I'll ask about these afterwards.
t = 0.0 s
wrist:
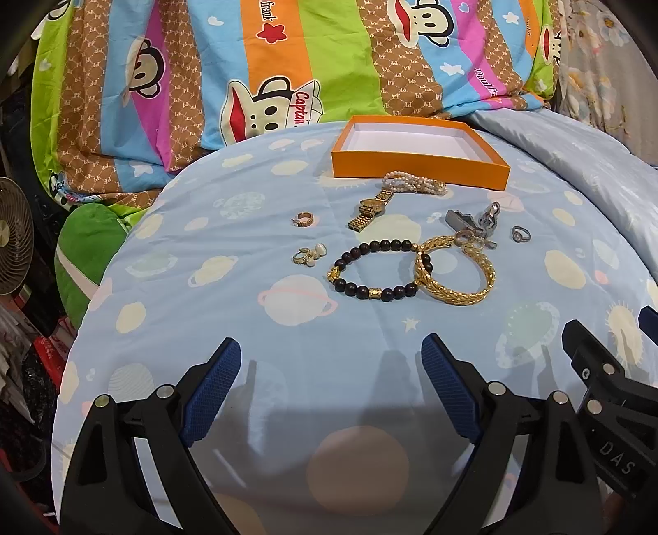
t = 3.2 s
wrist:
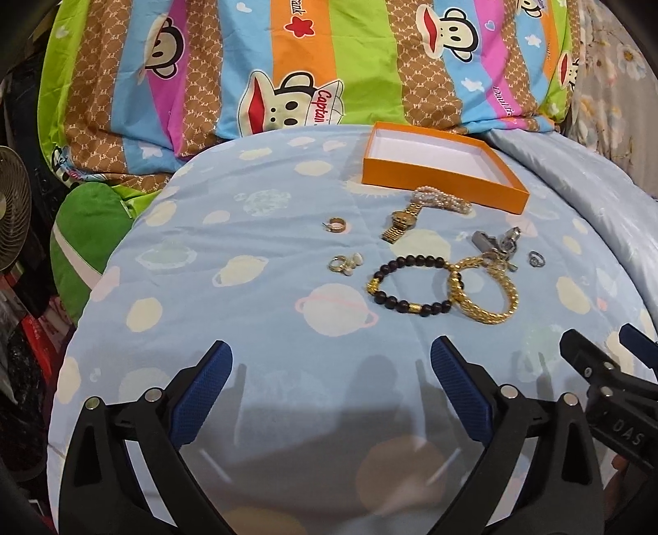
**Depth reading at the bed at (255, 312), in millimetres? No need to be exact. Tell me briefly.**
160 mm from the camera.

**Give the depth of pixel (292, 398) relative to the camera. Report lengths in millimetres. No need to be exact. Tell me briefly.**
Somewhere near 122 mm.

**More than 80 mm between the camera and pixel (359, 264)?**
Yes

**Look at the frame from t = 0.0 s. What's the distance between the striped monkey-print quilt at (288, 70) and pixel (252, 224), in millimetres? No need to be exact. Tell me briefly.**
Just about 407 mm.

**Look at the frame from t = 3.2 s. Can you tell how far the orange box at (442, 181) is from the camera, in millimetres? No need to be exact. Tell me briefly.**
Somewhere near 240 mm.

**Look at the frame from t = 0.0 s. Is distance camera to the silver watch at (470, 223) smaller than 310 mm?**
Yes

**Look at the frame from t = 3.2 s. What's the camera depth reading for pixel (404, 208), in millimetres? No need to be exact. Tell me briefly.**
Estimated at 241 mm.

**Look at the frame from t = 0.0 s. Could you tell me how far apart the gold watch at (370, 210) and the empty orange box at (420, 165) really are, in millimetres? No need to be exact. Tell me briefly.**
Around 86 mm, point to point.

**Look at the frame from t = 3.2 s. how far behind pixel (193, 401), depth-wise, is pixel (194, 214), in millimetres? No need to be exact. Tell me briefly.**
By about 173 mm.

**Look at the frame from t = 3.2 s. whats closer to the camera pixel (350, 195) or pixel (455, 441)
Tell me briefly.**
Pixel (455, 441) is closer.

